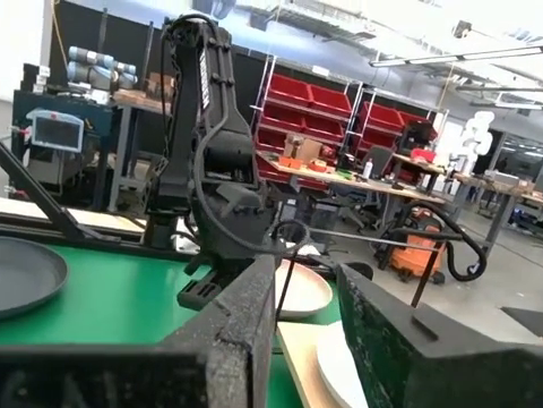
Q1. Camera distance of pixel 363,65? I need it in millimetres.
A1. 4912 mm

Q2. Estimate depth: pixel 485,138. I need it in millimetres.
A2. 3163 mm

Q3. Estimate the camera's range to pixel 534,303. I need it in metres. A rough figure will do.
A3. 3.26 m

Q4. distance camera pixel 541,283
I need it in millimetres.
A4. 3834 mm

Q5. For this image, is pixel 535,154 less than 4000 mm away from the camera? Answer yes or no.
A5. No

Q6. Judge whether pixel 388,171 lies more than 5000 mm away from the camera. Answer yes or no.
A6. No

